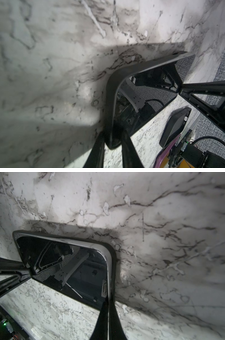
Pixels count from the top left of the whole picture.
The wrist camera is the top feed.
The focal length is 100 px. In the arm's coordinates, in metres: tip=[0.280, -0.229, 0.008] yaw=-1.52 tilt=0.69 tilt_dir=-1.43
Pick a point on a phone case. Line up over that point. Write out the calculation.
Phone case: pixel (110, 94)
Where the gripper would land: (111, 137)
Offset right in the picture ≈ 0.000 m
Offset up in the picture ≈ 0.042 m
Picture right, in the arm's axes = (cos(yaw), sin(yaw)) = (cos(-1.52), sin(-1.52)) = (0.051, -0.999)
Picture up, in the arm's axes = (-sin(yaw), cos(yaw)) = (0.999, 0.051)
Move = offset right × picture right + offset up × picture up = 0.000 × (0.051, -0.999) + 0.042 × (0.999, 0.051) = (0.042, 0.002) m
Goal = tip + move = (0.280, -0.229) + (0.042, 0.002) = (0.322, -0.227) m
Length of the move = √(0.042² + 0.002²) = 0.042 m
Lined up before moving (within 0.02 m)? 0.042 ≥ 0.02, so no
